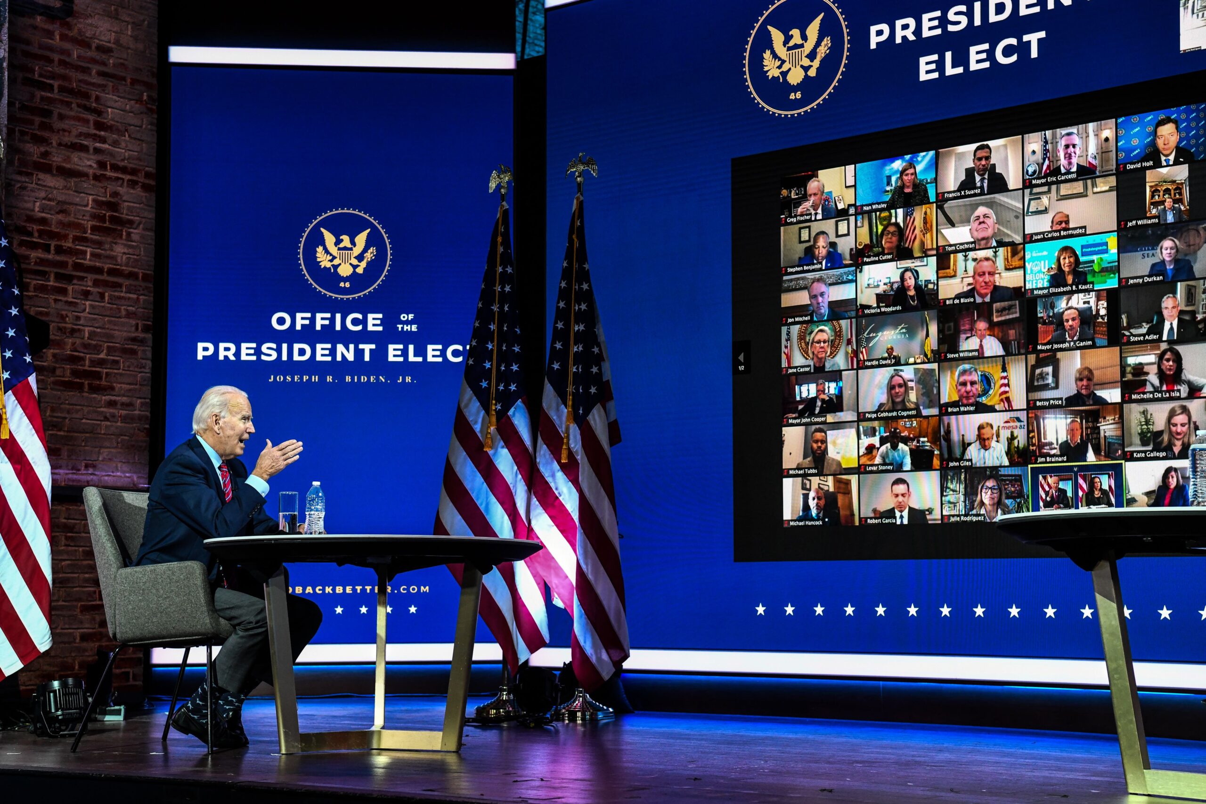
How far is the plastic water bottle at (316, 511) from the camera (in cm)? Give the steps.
Opposite edges: (315, 480), (315, 535)
Real size ≈ 19.1 cm
Size in the image = 535 − 480 = 55 px
Focal length ≈ 1260 px
Distance = focal length × real size / size in the image = 1260 × 19.1 / 55 = 437.6 cm
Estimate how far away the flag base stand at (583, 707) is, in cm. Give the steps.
Opposite edges: (552, 714), (614, 714)
Real size ≈ 28.0 cm
Size in the image = 614 − 552 = 62 px
Distance = focal length × real size / size in the image = 1260 × 28.0 / 62 = 569.0 cm
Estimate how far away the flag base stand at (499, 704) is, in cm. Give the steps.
Opposite edges: (474, 711), (522, 711)
Real size ≈ 21.0 cm
Size in the image = 522 − 474 = 48 px
Distance = focal length × real size / size in the image = 1260 × 21.0 / 48 = 551.2 cm
